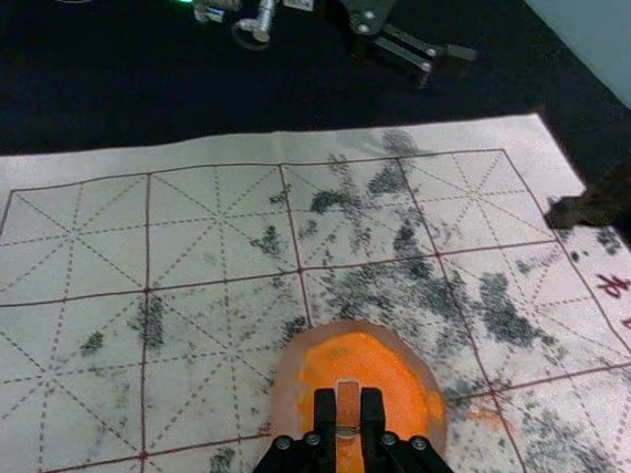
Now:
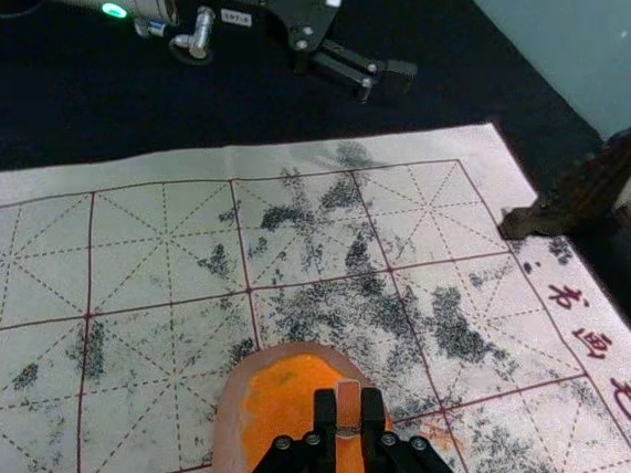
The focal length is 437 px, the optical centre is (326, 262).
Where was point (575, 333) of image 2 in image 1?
[624, 322]
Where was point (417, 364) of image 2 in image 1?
[466, 346]
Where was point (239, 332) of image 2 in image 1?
[291, 309]
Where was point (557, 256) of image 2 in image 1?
[605, 246]
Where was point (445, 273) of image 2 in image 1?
[493, 259]
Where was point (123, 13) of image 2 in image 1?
out of view
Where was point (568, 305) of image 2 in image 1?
[617, 294]
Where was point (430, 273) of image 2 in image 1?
[477, 259]
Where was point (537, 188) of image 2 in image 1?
[584, 178]
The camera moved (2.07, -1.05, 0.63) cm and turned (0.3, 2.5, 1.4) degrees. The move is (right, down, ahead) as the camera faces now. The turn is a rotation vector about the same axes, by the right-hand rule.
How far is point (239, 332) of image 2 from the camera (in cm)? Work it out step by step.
Match in image 1: (291, 309)
Lens distortion: small
With the camera's turn undone = (291, 309) rotated by (-0.3, -2.5, -1.4) degrees = (273, 313)
Shift in x = 273 - 239 = 34 px
Pixels from centre = 273 - 326 = -53 px
Depth = (focal length * move right - pixels from centre * move ahead) / shift = (437 * 2.07 - (-53) * 0.63) / 34 = (904.59 - (-33.39)) / 34 = 937.98 / 34 = 27.6 cm
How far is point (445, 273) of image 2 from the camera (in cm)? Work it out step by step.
Match in image 1: (493, 259)
Lens distortion: small
With the camera's turn undone = (493, 259) rotated by (-0.3, -2.5, -1.4) degrees = (471, 258)
Shift in x = 471 - 445 = 26 px
Pixels from centre = 471 - 326 = 145 px
Depth = (focal length * move right - pixels from centre * move ahead) / shift = (437 * 2.07 - 145 * 0.63) / 26 = (904.59 - 91.35) / 26 = 813.24 / 26 = 31.3 cm
